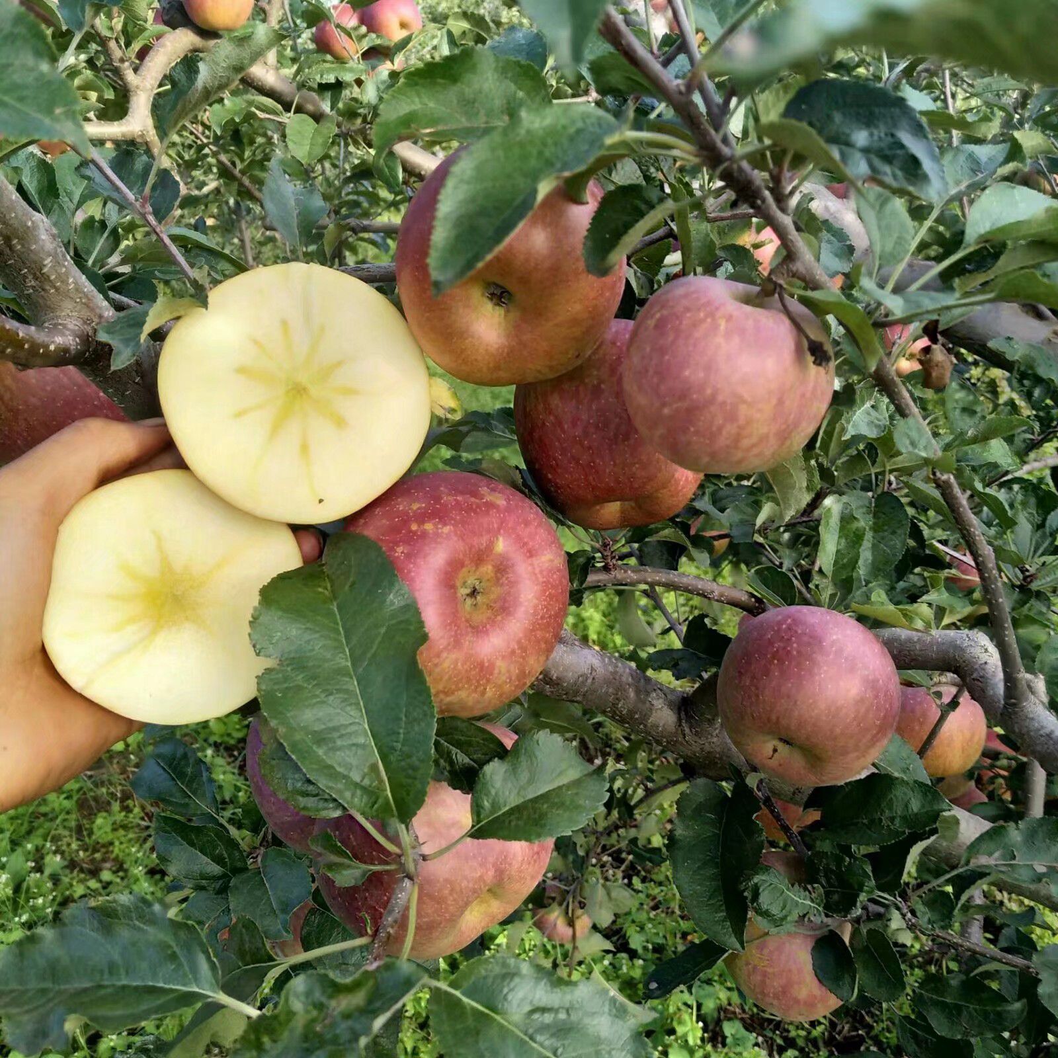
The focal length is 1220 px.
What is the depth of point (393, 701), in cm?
35.3
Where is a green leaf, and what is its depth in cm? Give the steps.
Location: (348, 677)
Edge pixels: (331, 537), (382, 817)
Size in pixels = √((382 − 331)² + (817 − 537)²) = 285 px
Real size ≈ 8.3 cm
Distance = focal length × real size / size in pixels = 1220 × 8.3 / 285 = 35.5 cm
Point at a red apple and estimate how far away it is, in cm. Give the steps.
Location: (473, 583)
Edge pixels: (431, 473), (516, 695)
Size in pixels = √((516 − 431)² + (695 − 473)²) = 238 px
Real size ≈ 7.8 cm
Distance = focal length × real size / size in pixels = 1220 × 7.8 / 238 = 40.0 cm
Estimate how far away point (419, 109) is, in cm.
31.7
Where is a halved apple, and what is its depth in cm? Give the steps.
Location: (295, 393)
Edge pixels: (162, 350), (424, 435)
Size in pixels = √((424 − 162)² + (435 − 350)²) = 275 px
Real size ≈ 8.4 cm
Distance = focal length × real size / size in pixels = 1220 × 8.4 / 275 = 37.3 cm
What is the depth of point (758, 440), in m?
0.348
